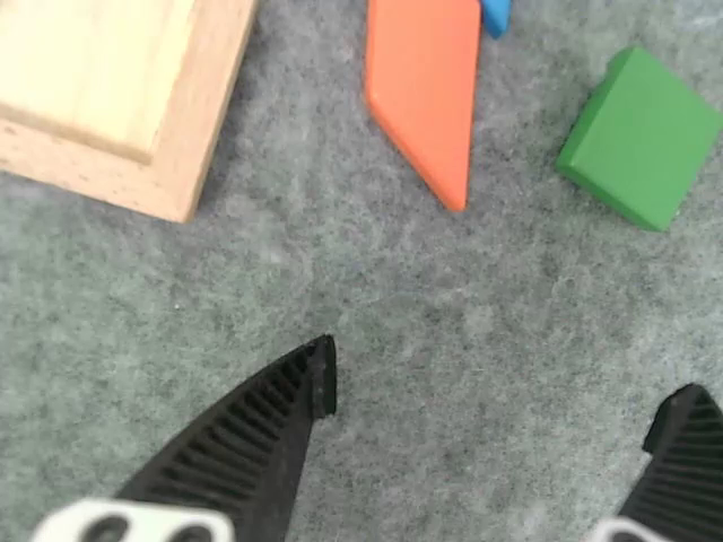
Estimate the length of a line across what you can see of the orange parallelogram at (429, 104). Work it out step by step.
Real size ~ 2.6 cm
Edge pixels: (368, 103), (474, 105)
Size in pixels = sqrt((474 - 368)**2 + (105 - 103)**2) = 106 px
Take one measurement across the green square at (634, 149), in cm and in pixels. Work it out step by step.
Real size ~ 3.6 cm
Edge pixels: (604, 202), (677, 78)
Size in pixels = sqrt((677 - 604)**2 + (202 - 78)**2) = 144 px
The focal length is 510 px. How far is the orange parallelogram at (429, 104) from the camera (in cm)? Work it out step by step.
Distance from the camera = focal length * real size / size in pixels = 510 * 2.6 / 106 = 12.5 cm
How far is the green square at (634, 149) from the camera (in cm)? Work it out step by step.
Distance from the camera = focal length * real size / size in pixels = 510 * 3.6 / 144 = 12.8 cm
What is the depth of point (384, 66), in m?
0.116
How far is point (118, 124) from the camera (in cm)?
11.1
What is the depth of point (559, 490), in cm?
15.3
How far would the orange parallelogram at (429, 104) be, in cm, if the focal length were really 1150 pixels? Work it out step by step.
Distance from the camera = focal length * real size / size in pixels = 1150 * 2.6 / 106 = 28.2 cm
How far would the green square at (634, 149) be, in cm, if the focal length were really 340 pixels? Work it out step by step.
Distance from the camera = focal length * real size / size in pixels = 340 * 3.6 / 144 = 8.5 cm
